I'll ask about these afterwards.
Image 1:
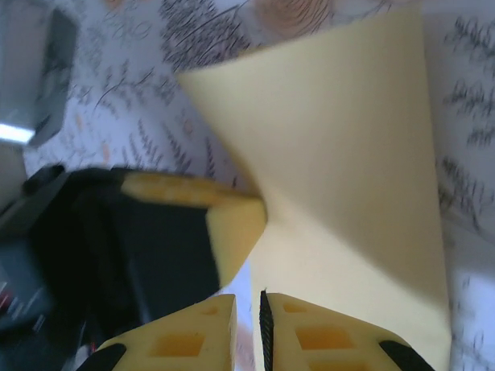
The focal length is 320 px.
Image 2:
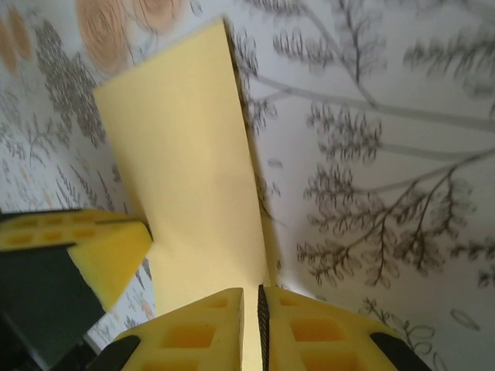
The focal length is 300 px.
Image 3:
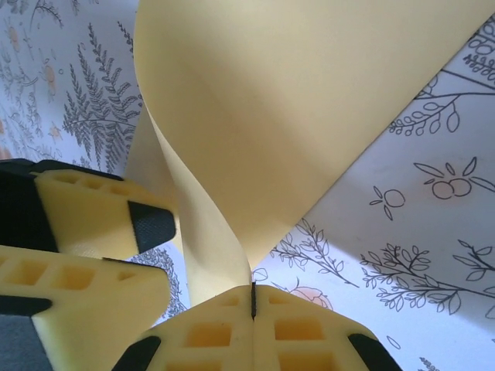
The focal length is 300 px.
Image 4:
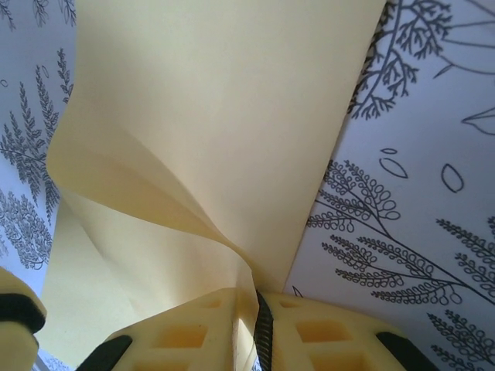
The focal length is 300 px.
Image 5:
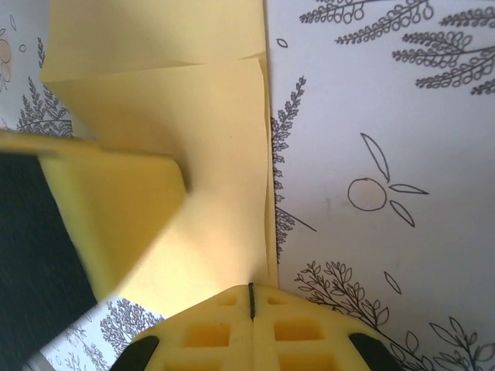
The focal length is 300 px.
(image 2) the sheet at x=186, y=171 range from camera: 11.7 centimetres
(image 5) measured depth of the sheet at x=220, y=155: 8.8 centimetres
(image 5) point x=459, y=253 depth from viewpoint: 6.1 centimetres
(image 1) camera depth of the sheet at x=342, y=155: 11.2 centimetres
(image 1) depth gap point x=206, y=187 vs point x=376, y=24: 5.0 centimetres
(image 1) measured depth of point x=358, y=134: 10.5 centimetres
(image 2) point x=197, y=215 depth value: 12.2 centimetres
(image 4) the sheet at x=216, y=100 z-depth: 7.9 centimetres
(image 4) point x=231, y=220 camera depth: 8.7 centimetres
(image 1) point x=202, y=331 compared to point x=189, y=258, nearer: point x=202, y=331
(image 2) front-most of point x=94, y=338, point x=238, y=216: point x=238, y=216
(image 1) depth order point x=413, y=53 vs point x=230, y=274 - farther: point x=230, y=274
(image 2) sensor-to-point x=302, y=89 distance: 7.4 centimetres
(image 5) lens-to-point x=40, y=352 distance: 6.4 centimetres
